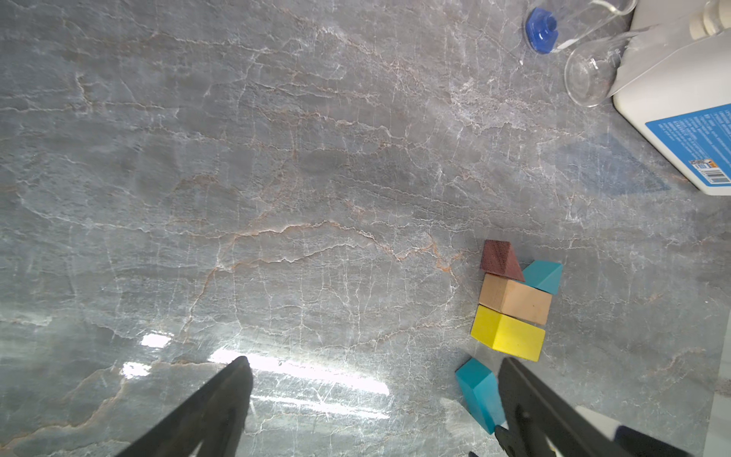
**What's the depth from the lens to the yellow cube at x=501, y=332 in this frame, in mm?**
Approximately 223 mm.

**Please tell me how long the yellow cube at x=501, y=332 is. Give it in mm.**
Approximately 65 mm.

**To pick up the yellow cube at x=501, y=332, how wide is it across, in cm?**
Approximately 3 cm.

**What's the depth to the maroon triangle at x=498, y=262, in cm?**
Approximately 23 cm.

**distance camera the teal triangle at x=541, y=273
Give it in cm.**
Approximately 25 cm.

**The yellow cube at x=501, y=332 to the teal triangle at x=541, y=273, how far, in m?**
Approximately 0.07 m.

